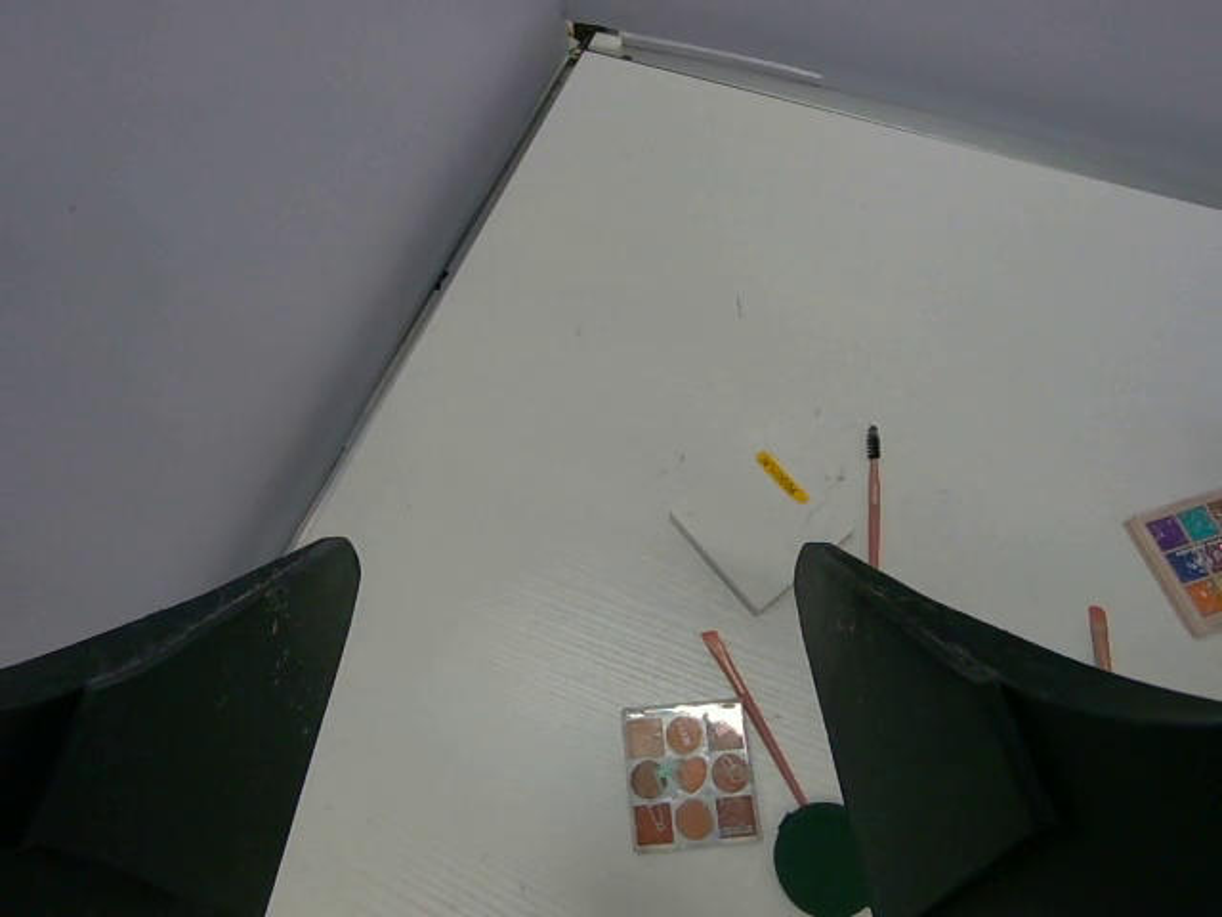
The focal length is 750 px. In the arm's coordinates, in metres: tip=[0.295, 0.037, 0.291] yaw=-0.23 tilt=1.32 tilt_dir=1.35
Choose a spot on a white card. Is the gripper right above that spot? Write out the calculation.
White card: pixel (776, 528)
Spot straight below the gripper: (613, 718)
Gap right in the picture ≈ 0.093 m
Gap up in the picture ≈ 0.101 m
Picture right, in the arm's axes = (cos(yaw), sin(yaw)) = (cos(-0.23), sin(-0.23)) = (0.974, -0.228)
Picture up, in the arm's axes = (-sin(yaw), cos(yaw)) = (0.228, 0.974)
Move = gap right × picture right + gap up × picture up = 0.093 × (0.974, -0.228) + 0.101 × (0.228, 0.974) = (0.114, 0.077) m
New position = tip + move = (0.295, 0.037) + (0.114, 0.077) = (0.409, 0.114) m
Distance to move = √(0.114² + 0.077²) = 0.138 m
Lined up (within 0.02 m)? 0.138 ≥ 0.02, so no
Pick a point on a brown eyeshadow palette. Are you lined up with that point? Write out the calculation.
Brown eyeshadow palette: pixel (690, 776)
Spot straight below the gripper: (613, 718)
Gap right in the picture ≈ 0.040 m
Gap up in the picture ≈ -0.030 m
Picture right, in the arm's axes = (cos(yaw), sin(yaw)) = (cos(-0.23), sin(-0.23)) = (0.974, -0.228)
Picture up, in the arm's axes = (-sin(yaw), cos(yaw)) = (0.228, 0.974)
Move = gap right × picture right + gap up × picture up = 0.040 × (0.974, -0.228) + (-0.030) × (0.228, 0.974) = (0.032, -0.038) m
New position = tip + move = (0.295, 0.037) + (0.032, -0.038) = (0.327, -0.001) m
Distance to move = √(0.032² + (-0.038)²) = 0.050 m
Lined up (within 0.02 m)? 0.050 ≥ 0.02, so no
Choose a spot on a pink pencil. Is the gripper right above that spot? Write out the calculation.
Pink pencil: pixel (755, 719)
Spot straight below the gripper: (613, 718)
Gap right in the picture ≈ 0.075 m
Gap up in the picture ≈ -0.001 m
Picture right, in the arm's axes = (cos(yaw), sin(yaw)) = (cos(-0.23), sin(-0.23)) = (0.974, -0.228)
Picture up, in the arm's axes = (-sin(yaw), cos(yaw)) = (0.228, 0.974)
Move = gap right × picture right + gap up × picture up = 0.075 × (0.974, -0.228) + (-0.001) × (0.228, 0.974) = (0.073, -0.018) m
New position = tip + move = (0.295, 0.037) + (0.073, -0.018) = (0.368, 0.019) m
Distance to move = √(0.073² + (-0.018)²) = 0.075 m
Lined up (within 0.02 m)? 0.075 ≥ 0.02, so no
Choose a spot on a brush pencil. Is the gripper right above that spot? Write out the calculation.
Brush pencil: pixel (873, 499)
Spot straight below the gripper: (613, 718)
Gap right in the picture ≈ 0.153 m
Gap up in the picture ≈ 0.121 m
Picture right, in the arm's axes = (cos(yaw), sin(yaw)) = (cos(-0.23), sin(-0.23)) = (0.974, -0.228)
Picture up, in the arm's axes = (-sin(yaw), cos(yaw)) = (0.228, 0.974)
Move = gap right × picture right + gap up × picture up = 0.153 × (0.974, -0.228) + 0.121 × (0.228, 0.974) = (0.177, 0.083) m
New position = tip + move = (0.295, 0.037) + (0.177, 0.083) = (0.472, 0.120) m
Distance to move = √(0.177² + 0.083²) = 0.195 m
Lined up (within 0.02 m)? 0.195 ≥ 0.02, so no
